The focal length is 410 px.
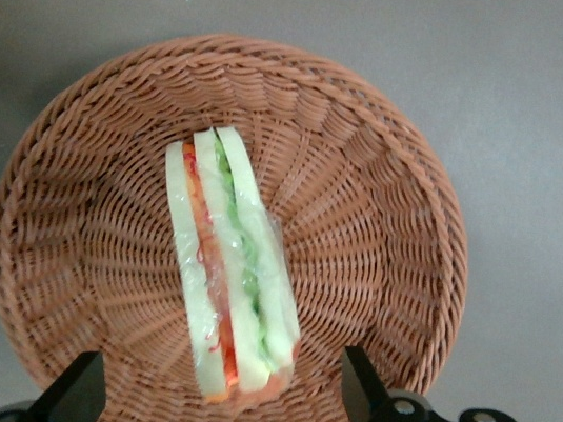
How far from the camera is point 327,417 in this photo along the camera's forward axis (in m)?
0.294

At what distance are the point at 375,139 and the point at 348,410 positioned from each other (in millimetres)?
149

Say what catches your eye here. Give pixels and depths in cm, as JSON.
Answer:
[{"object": "basket", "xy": [69, 243], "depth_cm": 28.4}]

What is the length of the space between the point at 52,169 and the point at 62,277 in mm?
83

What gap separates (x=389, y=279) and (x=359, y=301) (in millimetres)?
27

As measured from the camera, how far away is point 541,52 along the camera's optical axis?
0.883 feet

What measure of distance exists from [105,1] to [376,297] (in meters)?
0.272

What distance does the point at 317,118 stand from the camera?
0.253 metres

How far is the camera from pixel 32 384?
0.334 metres

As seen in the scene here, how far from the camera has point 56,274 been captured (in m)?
0.280

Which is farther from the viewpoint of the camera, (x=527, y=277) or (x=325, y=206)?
(x=527, y=277)

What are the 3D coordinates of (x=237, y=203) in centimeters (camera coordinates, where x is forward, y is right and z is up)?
(21.5, -2.3, 0.4)

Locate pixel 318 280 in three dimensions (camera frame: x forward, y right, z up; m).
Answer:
(0.288, 0.026, -0.049)

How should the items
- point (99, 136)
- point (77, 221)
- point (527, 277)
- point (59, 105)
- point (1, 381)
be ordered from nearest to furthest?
point (59, 105) < point (99, 136) < point (77, 221) < point (527, 277) < point (1, 381)

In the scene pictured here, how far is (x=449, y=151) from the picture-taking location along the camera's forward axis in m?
0.285

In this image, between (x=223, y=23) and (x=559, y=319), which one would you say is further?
(x=559, y=319)

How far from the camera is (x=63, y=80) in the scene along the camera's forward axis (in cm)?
27.7

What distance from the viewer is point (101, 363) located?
0.144 m
